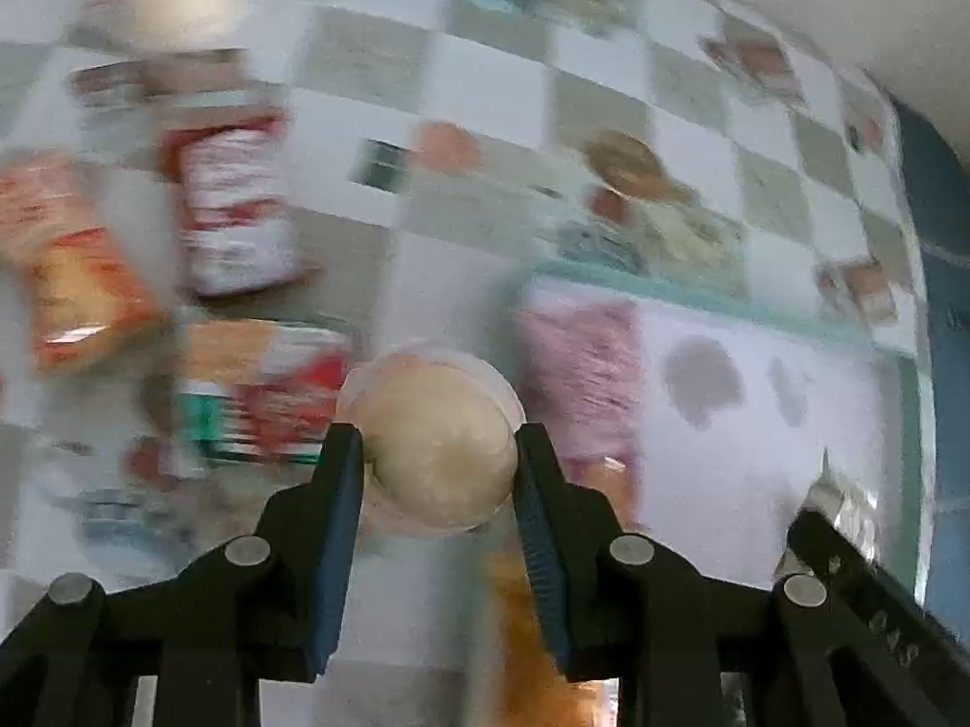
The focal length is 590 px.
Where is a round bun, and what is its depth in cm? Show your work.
Position in the image: (441, 455)
Edge pixels: (373, 475), (502, 411)
Span in the image = √((502 − 373)² + (475 − 411)²) = 144 px
Actual span ≈ 2.9 cm
Depth = focal length × actual span / span in the image = 590 × 2.9 / 144 = 11.9 cm
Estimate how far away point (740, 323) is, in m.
0.286
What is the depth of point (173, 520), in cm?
20.1
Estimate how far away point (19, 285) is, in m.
0.210
